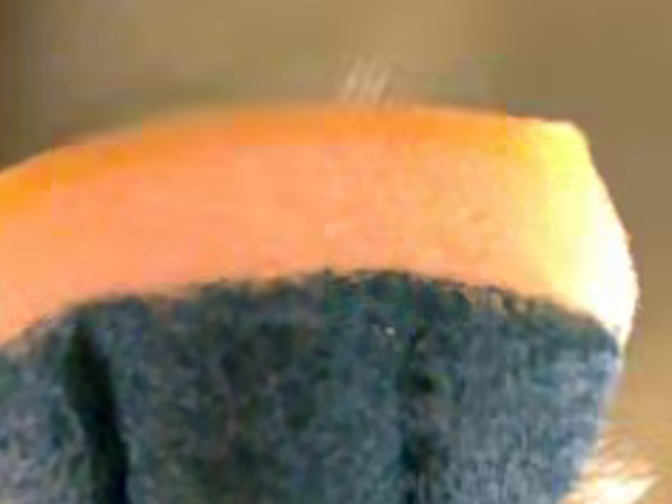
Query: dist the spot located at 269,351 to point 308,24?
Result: around 9.3cm
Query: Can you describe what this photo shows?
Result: A close-up of one object fills most of the lower part of the view. It has a smooth orange band curving over a rough, dark blue-grey section with darker vertical grooves. Behind it is a plain brownish background, and I can't tell for sure what the object is.
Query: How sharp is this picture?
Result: It is quite blurry and low in detail, with soft edges and a smeared look.
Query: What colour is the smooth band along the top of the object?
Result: Orange, turning pale yellow at the right
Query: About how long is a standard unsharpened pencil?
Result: About 19 cm
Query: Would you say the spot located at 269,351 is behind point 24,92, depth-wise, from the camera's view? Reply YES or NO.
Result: NO
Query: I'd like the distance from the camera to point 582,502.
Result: around 16.9cm
